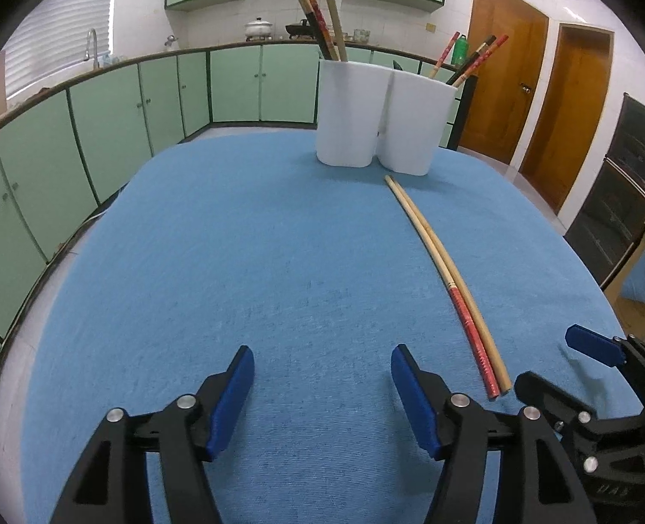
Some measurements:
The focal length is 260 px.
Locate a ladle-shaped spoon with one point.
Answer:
I can't spot any ladle-shaped spoon.
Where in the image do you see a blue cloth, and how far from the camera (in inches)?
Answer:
x=237, y=267, 6.5 inches
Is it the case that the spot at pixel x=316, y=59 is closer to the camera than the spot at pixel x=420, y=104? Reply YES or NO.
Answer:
NO
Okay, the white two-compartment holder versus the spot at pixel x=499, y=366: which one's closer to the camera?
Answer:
the spot at pixel x=499, y=366
